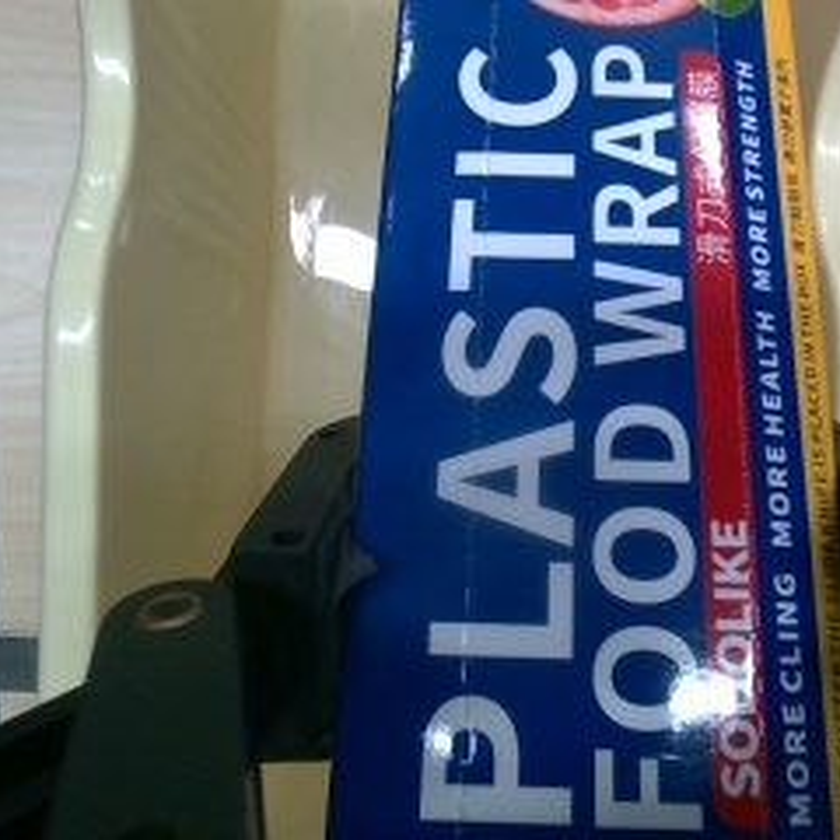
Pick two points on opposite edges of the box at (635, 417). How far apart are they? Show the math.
Physical size ~ 5.4 cm
Opposite edges: (366, 420), (828, 416)
Size in the image = sqrt((828 - 366)**2 + (420 - 416)**2) = 462 px
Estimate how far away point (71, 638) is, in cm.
14.1
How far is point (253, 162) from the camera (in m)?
0.257
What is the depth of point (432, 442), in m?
0.087
